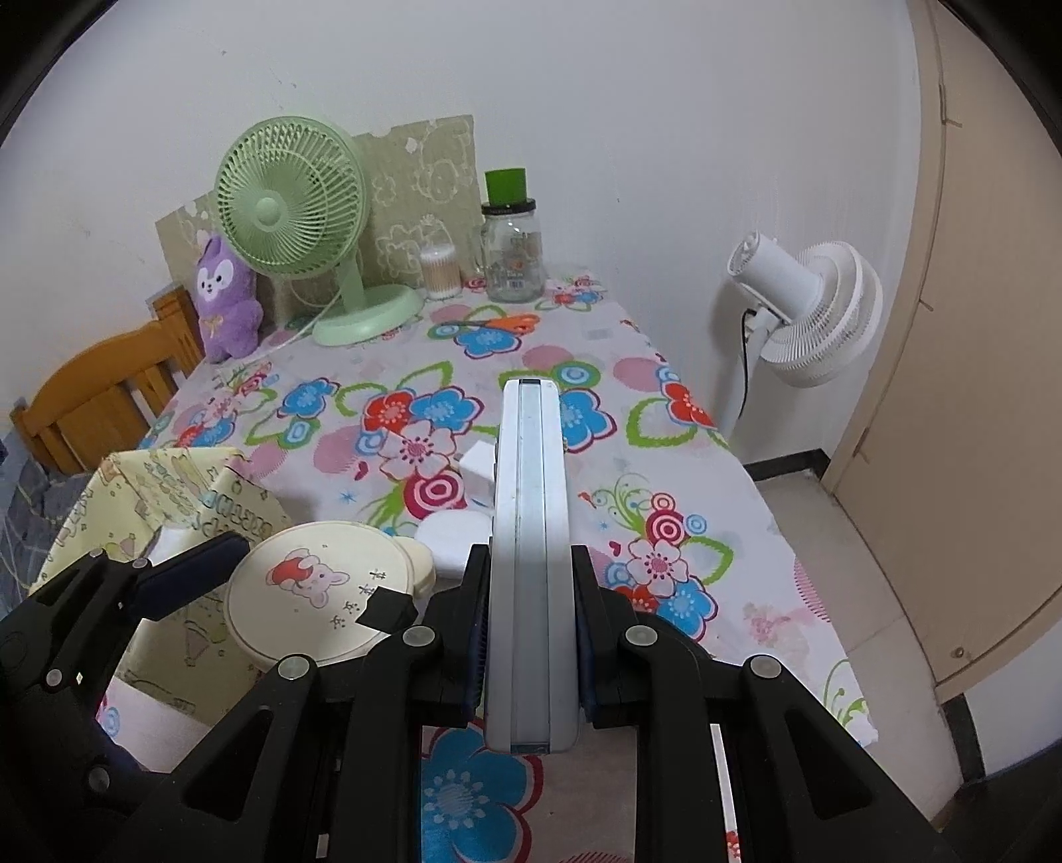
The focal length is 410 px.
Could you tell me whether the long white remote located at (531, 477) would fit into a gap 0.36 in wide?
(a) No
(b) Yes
(a) No
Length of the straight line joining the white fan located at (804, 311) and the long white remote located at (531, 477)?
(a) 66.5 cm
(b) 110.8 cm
(a) 66.5 cm
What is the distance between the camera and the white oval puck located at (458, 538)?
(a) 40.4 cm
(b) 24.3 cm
(b) 24.3 cm
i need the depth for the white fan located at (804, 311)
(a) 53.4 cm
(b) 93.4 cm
(a) 53.4 cm
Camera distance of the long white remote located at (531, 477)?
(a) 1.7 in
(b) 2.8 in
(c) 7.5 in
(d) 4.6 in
(d) 4.6 in
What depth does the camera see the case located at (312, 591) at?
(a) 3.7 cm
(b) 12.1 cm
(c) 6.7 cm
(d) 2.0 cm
(b) 12.1 cm
